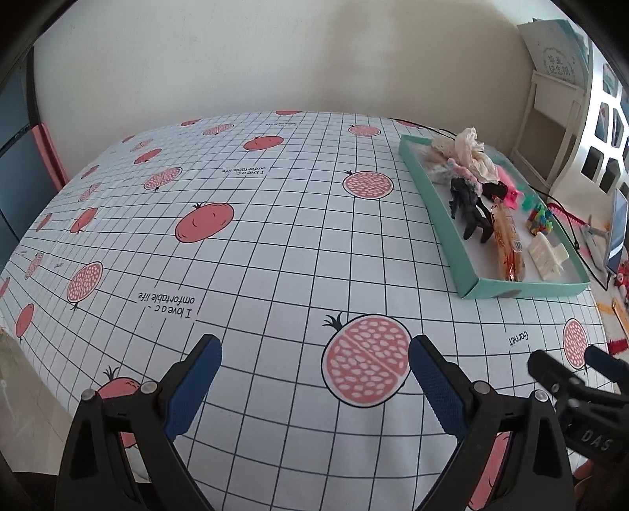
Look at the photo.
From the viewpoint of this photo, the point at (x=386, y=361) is 6.0 inches away.
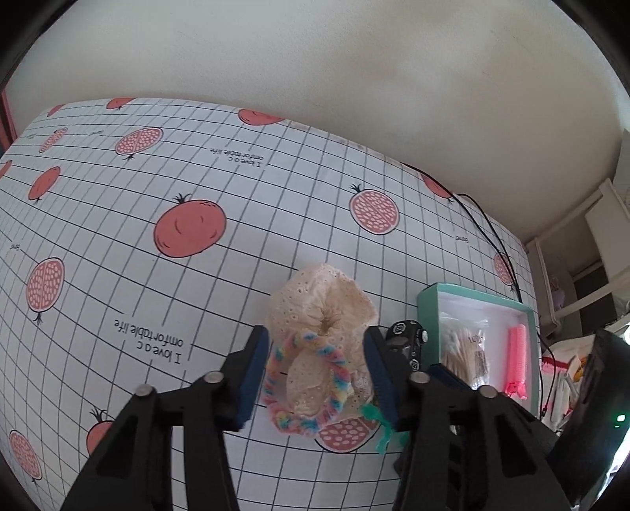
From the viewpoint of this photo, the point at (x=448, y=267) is 10.4 inches away.
